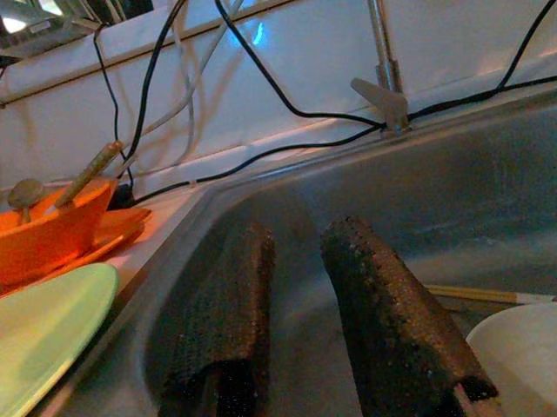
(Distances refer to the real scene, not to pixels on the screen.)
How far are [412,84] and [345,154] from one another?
0.515 ft

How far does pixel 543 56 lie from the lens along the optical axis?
458 mm

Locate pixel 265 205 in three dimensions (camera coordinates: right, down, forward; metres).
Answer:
(-0.015, 0.001, 0.421)

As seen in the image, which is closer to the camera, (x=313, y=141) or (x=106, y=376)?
(x=106, y=376)

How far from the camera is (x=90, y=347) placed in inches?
7.43

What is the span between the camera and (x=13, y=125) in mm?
528

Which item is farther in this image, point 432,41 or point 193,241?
point 432,41

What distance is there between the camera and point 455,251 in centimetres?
42.9

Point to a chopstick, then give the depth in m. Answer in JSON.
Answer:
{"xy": [474, 296], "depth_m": 0.382}

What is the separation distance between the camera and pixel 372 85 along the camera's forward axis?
40.7 cm

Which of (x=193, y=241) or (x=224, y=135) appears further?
(x=224, y=135)

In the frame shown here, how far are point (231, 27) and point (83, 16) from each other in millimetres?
213

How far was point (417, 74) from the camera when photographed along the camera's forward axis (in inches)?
18.84

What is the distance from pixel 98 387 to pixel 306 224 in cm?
30.5

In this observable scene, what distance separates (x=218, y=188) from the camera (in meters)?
0.462

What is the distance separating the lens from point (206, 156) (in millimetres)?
532

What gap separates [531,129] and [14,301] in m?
0.521

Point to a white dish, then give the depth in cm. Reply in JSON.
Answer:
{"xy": [522, 356], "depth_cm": 29.0}

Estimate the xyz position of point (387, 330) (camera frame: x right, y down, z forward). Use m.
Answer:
(0.020, 0.023, 0.062)
